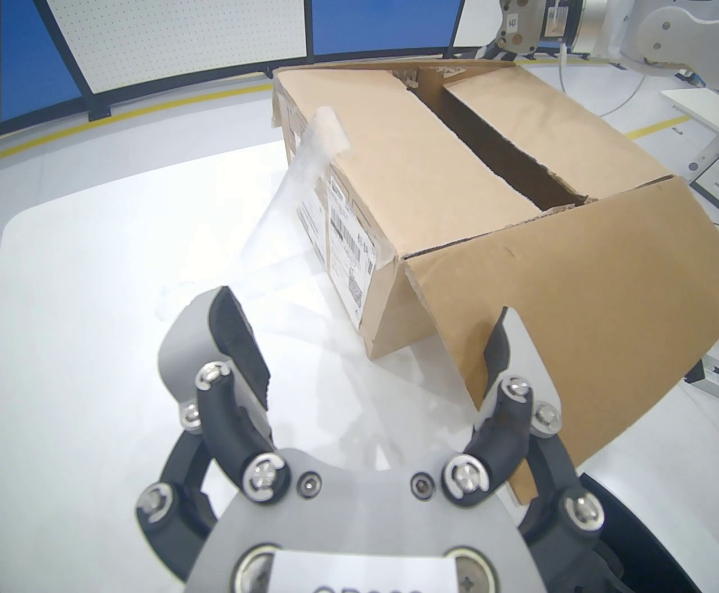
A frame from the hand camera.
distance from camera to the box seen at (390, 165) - 17.6 centimeters.
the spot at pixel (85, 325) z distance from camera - 26.0 centimeters.
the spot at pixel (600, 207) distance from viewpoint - 16.3 centimeters.
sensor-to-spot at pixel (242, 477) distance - 6.3 centimeters.
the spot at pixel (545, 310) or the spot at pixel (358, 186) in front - The spot at pixel (545, 310).
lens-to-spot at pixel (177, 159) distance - 140.8 centimeters.
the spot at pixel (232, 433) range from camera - 6.9 centimeters.
